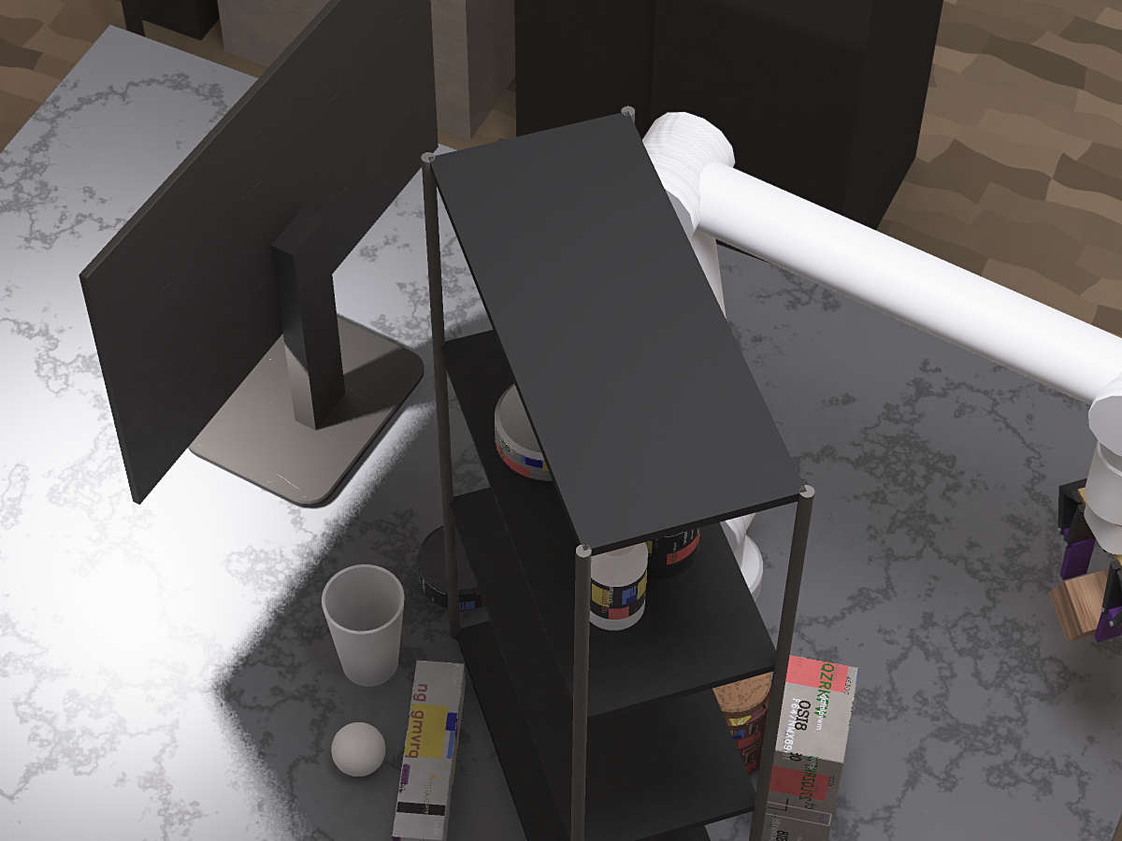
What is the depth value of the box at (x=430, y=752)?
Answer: Depth: 2.2 metres.
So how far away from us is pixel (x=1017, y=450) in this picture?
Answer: Somewhere near 2.4 metres.
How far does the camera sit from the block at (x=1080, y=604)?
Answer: I'd estimate 2.1 metres.
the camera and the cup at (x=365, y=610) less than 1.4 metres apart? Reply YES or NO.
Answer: NO
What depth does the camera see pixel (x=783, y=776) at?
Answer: About 2.1 metres.
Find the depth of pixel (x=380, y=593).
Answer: Pixel (x=380, y=593) sits about 2.2 metres away.
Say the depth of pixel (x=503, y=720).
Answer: Close to 2.2 metres.
